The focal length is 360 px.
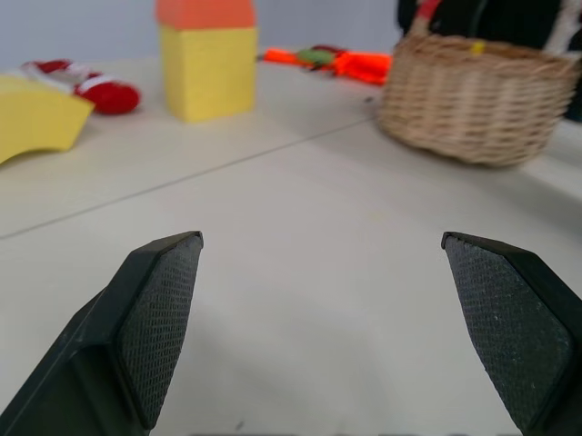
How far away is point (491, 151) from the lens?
366mm

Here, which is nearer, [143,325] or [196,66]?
[143,325]

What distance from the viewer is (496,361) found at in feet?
0.254

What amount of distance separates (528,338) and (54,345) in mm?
84

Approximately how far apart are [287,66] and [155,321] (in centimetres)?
69.1

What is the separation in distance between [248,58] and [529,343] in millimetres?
440

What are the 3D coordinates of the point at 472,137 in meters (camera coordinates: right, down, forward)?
(0.182, -0.082, 0.362)

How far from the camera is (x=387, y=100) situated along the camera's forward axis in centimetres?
42.0

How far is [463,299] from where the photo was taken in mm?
94

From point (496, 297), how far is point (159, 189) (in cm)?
27.2

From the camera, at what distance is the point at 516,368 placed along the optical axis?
0.231ft

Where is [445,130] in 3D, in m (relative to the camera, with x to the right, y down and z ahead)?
(0.158, -0.092, 0.370)

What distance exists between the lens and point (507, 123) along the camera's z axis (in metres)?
0.351

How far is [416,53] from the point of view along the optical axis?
1.228 ft

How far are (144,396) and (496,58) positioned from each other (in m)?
0.387

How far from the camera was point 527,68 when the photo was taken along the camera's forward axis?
12.87 inches

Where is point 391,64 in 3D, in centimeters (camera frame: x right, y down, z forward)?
(11.4, -17.7, 41.0)

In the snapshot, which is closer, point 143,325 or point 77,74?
point 143,325

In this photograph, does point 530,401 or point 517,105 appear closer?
point 530,401

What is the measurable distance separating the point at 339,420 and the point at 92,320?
124mm

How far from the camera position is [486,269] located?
8.3 centimetres
